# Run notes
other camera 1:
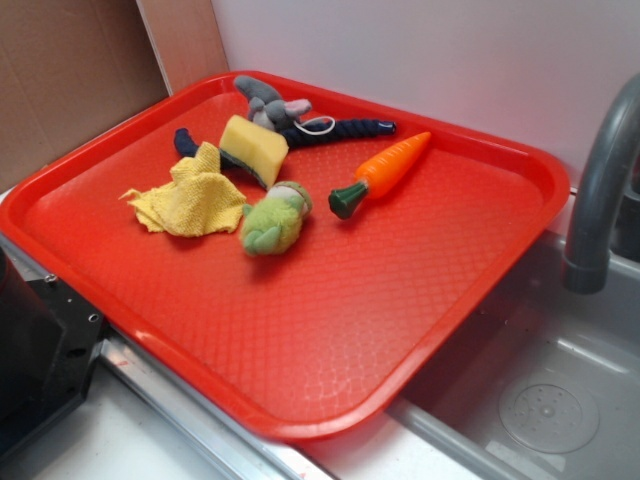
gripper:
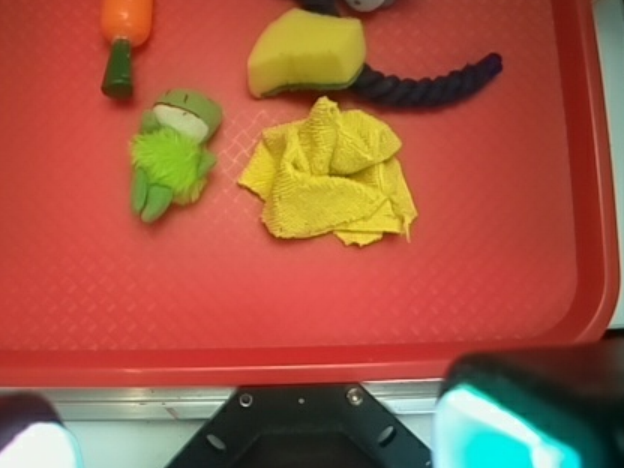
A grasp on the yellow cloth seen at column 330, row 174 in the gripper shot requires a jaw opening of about 0.08m.
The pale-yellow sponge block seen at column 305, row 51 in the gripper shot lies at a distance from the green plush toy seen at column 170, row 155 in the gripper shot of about 0.09m.
